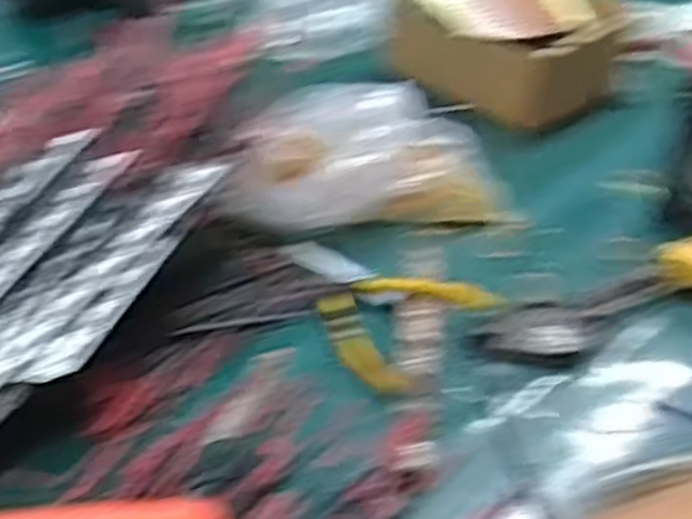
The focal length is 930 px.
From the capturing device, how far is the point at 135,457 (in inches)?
22.01

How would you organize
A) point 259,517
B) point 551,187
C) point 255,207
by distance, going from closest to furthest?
point 259,517 < point 255,207 < point 551,187

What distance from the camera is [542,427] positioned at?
0.611m

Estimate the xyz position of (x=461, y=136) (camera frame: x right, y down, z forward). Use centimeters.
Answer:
(9.7, -10.3, 80.2)

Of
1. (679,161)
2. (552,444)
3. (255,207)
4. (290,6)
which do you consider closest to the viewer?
(552,444)

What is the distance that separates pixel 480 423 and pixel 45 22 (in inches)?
33.62

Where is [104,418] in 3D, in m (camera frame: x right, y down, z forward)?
(-0.163, 0.107, 0.611)

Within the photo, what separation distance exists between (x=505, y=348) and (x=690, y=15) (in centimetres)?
58.8

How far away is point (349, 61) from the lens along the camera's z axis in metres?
1.026

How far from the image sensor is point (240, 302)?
0.710 meters

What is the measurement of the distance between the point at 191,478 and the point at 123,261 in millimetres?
145

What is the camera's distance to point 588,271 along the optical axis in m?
0.750

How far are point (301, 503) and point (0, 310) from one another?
0.718 feet

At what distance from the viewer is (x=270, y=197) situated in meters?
0.722

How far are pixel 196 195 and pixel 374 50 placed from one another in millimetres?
443

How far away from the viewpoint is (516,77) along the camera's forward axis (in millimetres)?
904

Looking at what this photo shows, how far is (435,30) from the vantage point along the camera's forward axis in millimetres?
919

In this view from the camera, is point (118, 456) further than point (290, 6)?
No

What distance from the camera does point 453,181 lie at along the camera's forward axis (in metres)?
0.795

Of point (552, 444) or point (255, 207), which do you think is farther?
point (255, 207)

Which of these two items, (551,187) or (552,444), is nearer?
(552,444)

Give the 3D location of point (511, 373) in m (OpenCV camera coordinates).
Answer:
(0.116, 0.081, 0.658)

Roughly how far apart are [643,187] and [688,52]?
0.297 metres
